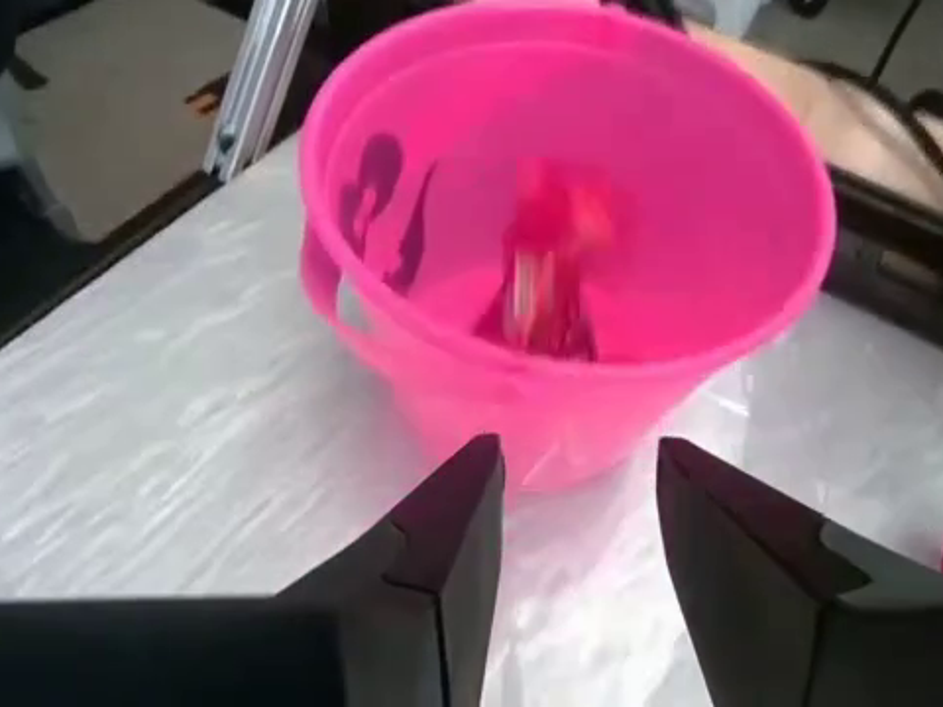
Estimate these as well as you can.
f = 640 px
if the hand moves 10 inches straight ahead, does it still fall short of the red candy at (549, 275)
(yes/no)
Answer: No.
